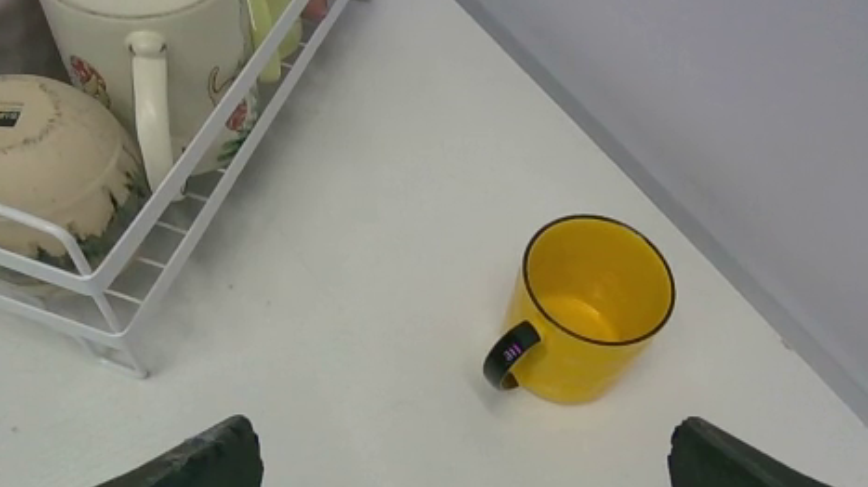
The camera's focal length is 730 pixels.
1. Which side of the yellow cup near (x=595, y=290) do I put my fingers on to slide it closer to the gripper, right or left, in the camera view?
Right.
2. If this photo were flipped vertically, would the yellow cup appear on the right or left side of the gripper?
Right.
